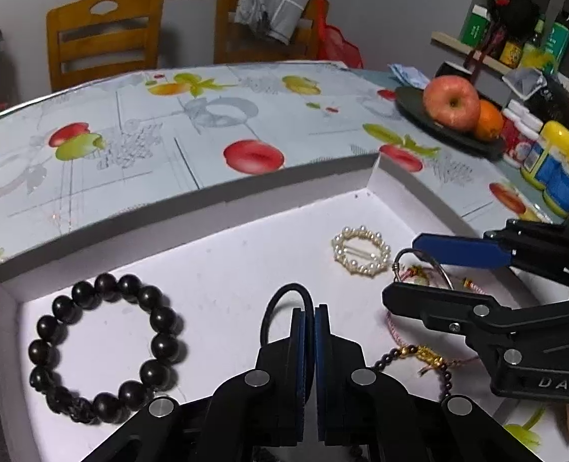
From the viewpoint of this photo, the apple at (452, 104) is 35.3 cm away.
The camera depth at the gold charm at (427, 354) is 14.7 cm.
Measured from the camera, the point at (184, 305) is 15.9 cm away.
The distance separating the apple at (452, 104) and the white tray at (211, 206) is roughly 35.9 cm.
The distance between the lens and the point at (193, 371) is 13.3 cm.
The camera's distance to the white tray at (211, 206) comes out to 18.3 cm.
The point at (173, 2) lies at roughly 85.9 cm from the camera.
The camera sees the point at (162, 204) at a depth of 16.3 cm.
